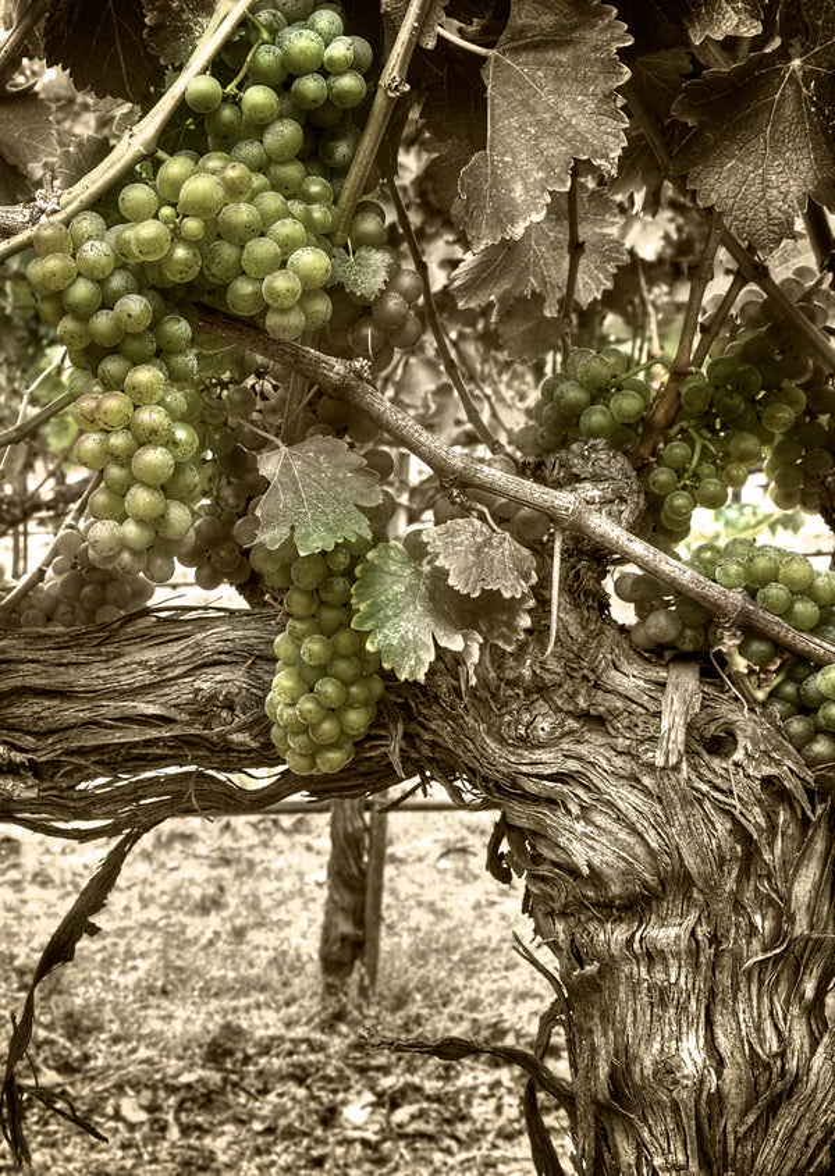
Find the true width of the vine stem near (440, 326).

6 millimetres.

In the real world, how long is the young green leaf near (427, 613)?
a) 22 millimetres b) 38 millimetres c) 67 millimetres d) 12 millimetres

c) 67 millimetres

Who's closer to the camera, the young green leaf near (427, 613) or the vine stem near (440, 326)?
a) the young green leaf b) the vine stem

a) the young green leaf

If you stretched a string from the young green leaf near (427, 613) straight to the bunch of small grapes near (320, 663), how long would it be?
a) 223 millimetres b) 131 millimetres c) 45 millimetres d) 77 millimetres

c) 45 millimetres

